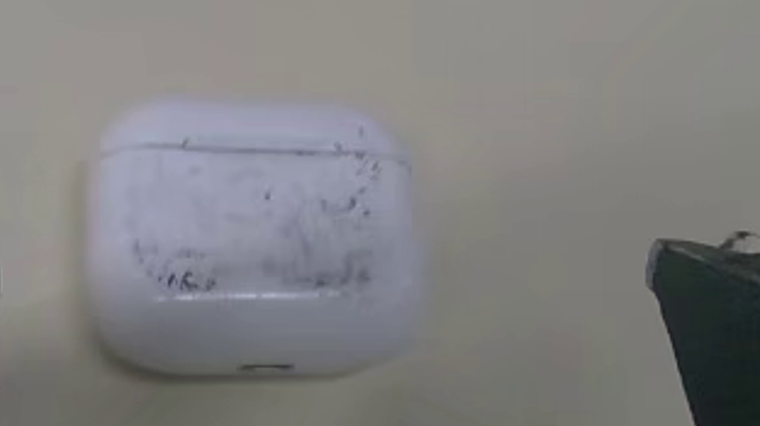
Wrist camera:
Prompt: Does the earbud case measure less than 100 millimeters from side to side?
Response: Yes

Prompt: How much distance separates the camera from the earbud case?
Response: 136 millimeters.

